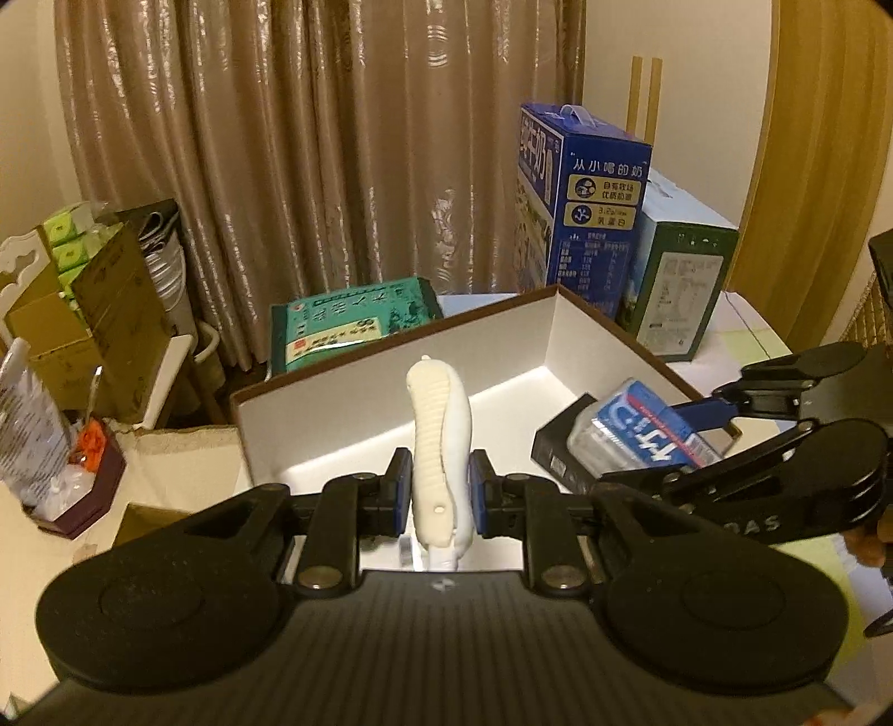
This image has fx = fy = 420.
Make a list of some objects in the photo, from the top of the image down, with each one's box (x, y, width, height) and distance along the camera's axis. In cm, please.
- brown curtain: [56, 0, 529, 368], 109.1 cm
- blue milk carton: [513, 103, 139, 215], 34.1 cm
- dark green box: [617, 169, 121, 193], 38.1 cm
- white bucket: [145, 233, 53, 119], 104.6 cm
- green tissue pack: [270, 277, 173, 98], 48.1 cm
- white open box: [233, 286, 467, 284], 45.6 cm
- white bucket: [173, 320, 52, 95], 131.9 cm
- black box: [531, 393, 67, 101], 35.7 cm

